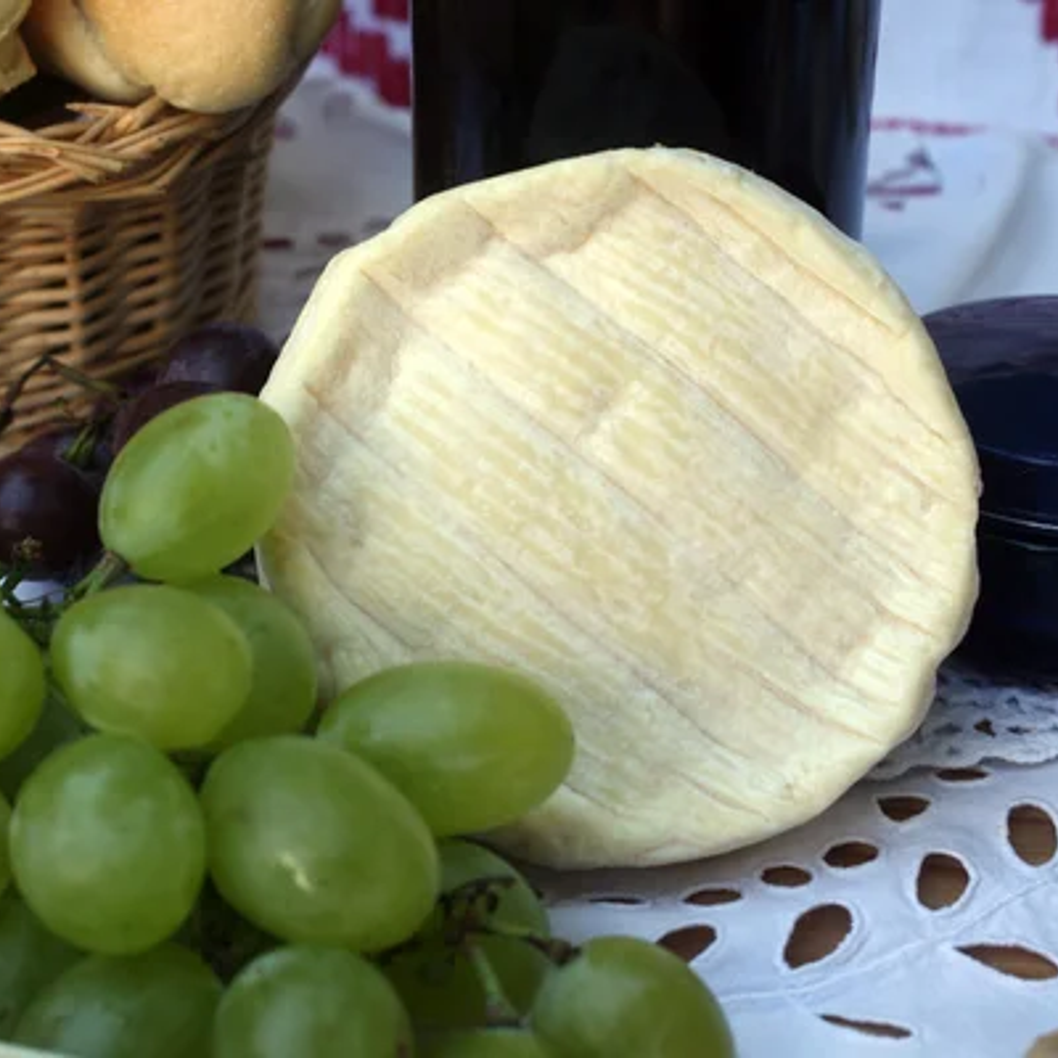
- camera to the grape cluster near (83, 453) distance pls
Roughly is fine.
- That's 43cm.
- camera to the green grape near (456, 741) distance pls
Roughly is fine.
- That's 34cm.
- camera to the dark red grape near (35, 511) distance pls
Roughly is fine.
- That's 42cm.
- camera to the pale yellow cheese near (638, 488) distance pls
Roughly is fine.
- That's 38cm.
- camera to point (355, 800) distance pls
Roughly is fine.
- That's 32cm.
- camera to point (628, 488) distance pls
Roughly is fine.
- That's 38cm.
